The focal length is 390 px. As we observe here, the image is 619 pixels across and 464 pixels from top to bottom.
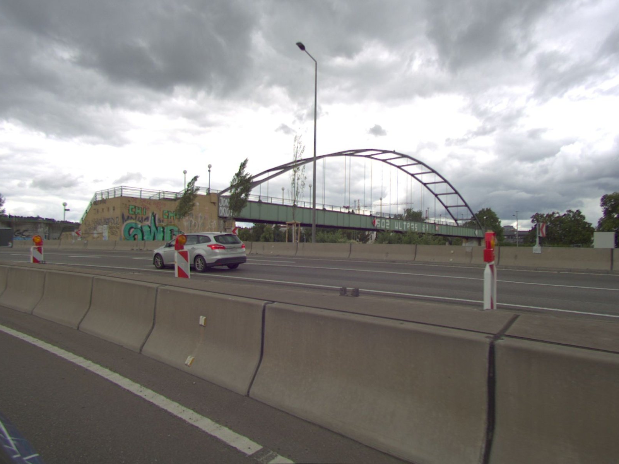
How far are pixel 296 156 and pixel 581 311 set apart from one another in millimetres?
19451

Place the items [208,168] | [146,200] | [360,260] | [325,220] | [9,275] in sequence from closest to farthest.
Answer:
1. [9,275]
2. [360,260]
3. [146,200]
4. [208,168]
5. [325,220]

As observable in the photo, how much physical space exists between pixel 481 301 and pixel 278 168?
48547mm

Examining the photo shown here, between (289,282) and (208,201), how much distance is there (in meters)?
30.4

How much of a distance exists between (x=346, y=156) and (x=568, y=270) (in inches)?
2148

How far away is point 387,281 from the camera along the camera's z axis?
11.2m

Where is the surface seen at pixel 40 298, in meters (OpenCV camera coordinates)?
(-5.16, 1.24, 7.36)

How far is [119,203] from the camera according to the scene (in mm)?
33470

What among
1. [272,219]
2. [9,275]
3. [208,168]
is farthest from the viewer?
[272,219]

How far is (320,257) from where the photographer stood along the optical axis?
67.4ft

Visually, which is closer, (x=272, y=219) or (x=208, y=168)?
(x=208, y=168)

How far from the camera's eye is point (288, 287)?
10.3 meters

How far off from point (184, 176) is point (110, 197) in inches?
402

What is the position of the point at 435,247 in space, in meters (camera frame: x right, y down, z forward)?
(5.52, 0.66, 16.98)

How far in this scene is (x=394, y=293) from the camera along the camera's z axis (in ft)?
29.9

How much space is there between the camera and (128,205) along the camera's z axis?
111ft

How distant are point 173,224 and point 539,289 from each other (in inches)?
1308

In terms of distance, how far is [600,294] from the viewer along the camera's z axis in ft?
28.1

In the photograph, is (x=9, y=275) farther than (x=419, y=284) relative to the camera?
No

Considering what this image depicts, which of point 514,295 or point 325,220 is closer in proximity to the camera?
point 514,295

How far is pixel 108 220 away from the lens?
115 feet

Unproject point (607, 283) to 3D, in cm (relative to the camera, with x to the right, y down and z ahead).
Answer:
(799, 133, 1043)

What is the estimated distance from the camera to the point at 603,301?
780 centimetres
